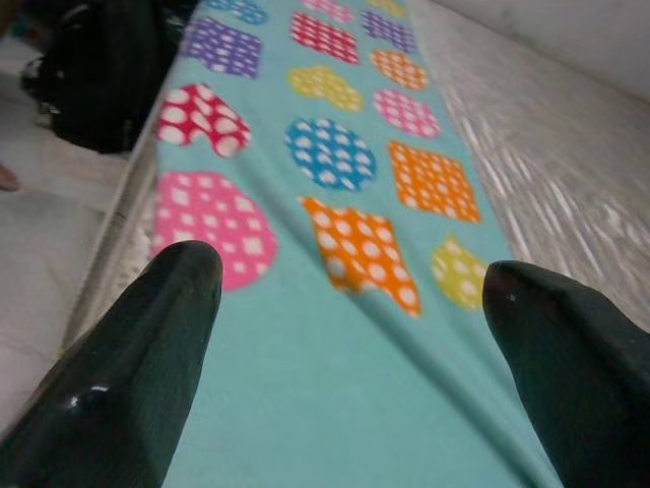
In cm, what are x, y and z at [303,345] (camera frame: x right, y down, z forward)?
(-2.2, 8.7, 34.2)

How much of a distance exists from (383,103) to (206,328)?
2.128 feet

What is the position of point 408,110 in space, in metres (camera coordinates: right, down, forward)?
(0.136, -0.226, 0.699)

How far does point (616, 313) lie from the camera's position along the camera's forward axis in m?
0.07

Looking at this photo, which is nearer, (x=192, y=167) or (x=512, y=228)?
(x=192, y=167)

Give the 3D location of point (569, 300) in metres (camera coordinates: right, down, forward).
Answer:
(0.043, 0.010, 0.072)

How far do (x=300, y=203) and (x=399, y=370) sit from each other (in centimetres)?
19.8

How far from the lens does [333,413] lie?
315 mm

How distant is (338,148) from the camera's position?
1.792 feet

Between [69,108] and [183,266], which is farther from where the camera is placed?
[69,108]

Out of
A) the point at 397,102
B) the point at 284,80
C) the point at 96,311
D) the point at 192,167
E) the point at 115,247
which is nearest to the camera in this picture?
the point at 96,311

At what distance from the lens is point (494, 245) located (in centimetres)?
54.9

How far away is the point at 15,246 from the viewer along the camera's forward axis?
0.73 m

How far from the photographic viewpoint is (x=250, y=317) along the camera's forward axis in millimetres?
338

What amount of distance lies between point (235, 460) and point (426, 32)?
1.05 m

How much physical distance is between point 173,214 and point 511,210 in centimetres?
50.2

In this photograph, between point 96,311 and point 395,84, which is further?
point 395,84

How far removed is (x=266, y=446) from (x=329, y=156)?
357 mm

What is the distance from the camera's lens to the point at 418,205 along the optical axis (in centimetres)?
53.7

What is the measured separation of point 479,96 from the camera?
2.922ft

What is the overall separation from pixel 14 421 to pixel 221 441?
0.24 meters

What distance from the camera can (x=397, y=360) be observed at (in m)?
0.37

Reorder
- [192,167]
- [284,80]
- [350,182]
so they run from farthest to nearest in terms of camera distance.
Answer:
[284,80] → [350,182] → [192,167]
